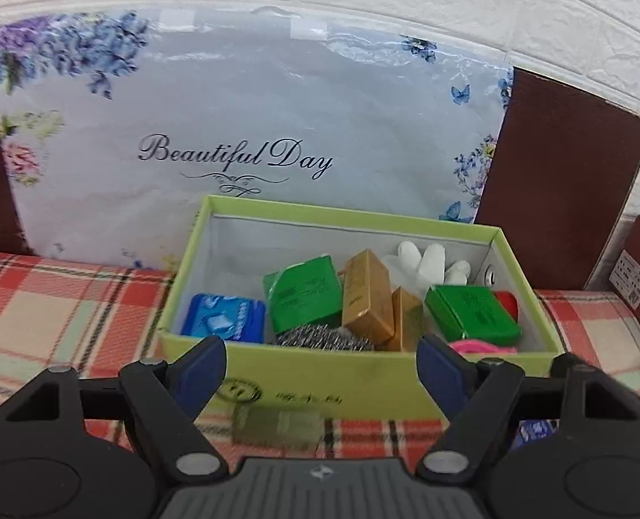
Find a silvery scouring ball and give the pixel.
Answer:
(321, 341)

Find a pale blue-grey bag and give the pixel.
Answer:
(242,112)

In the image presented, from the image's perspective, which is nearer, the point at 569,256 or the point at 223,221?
the point at 223,221

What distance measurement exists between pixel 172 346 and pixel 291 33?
245 mm

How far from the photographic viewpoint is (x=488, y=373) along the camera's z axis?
0.099 meters

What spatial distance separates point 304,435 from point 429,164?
0.253 meters

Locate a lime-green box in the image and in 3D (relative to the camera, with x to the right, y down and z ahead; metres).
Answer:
(355,391), at (0.024, 0.090, 0.275)

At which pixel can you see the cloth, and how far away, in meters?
(16, 338), 0.300 meters

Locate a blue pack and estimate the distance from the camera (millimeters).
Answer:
[225,318], 295 millimeters

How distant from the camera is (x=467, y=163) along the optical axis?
14.50 inches

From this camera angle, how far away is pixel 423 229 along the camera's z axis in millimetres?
377

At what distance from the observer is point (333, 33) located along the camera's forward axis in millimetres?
297

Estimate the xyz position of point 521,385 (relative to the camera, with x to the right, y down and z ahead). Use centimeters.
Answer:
(4.8, 3.0, 8.9)

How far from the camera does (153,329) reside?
342 millimetres

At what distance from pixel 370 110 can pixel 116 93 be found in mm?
218

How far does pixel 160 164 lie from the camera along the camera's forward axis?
13.72 inches

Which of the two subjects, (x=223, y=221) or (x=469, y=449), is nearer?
(x=469, y=449)

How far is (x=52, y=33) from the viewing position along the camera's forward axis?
26.6 cm

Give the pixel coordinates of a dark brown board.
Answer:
[561,191]

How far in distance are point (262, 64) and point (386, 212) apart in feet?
0.547

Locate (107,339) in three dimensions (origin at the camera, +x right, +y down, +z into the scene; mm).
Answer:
(-183, 71, 325)

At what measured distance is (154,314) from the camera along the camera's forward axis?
1.175ft

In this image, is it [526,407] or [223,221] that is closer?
[526,407]
